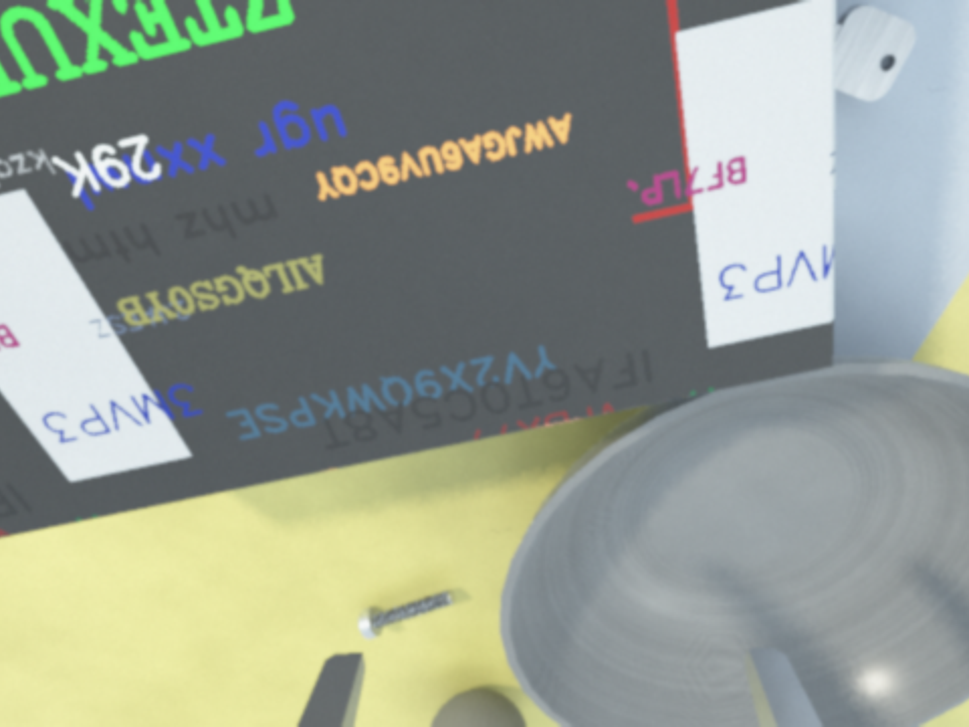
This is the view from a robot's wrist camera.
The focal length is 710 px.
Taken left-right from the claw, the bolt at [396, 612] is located 5.6 cm to the left.
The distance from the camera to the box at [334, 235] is 11.8 cm.
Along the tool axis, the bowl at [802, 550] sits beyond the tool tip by 11.5 cm.
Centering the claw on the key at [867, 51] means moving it 7.9 cm to the right and 8.6 cm up.
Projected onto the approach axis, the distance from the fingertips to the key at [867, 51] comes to 10.6 cm.
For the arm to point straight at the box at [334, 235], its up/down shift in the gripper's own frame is 6.5 cm up.
